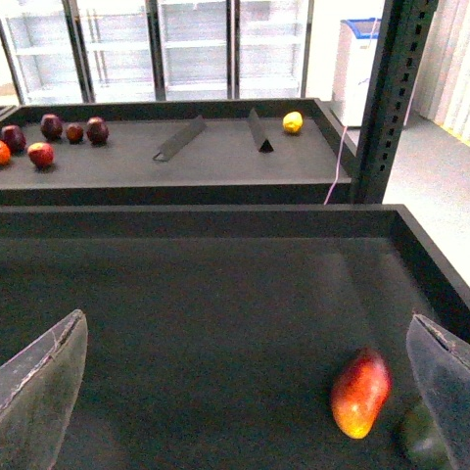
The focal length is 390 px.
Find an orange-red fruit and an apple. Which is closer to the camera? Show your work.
Orange-red fruit: at (361, 391), depth ≈ 47.1 cm
Apple: at (41, 152), depth ≈ 117.1 cm
Comparison: 47.1 < 117.1
Closer to the camera: orange-red fruit
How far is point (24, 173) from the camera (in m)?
1.144
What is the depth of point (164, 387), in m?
0.546
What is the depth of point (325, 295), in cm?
70.0
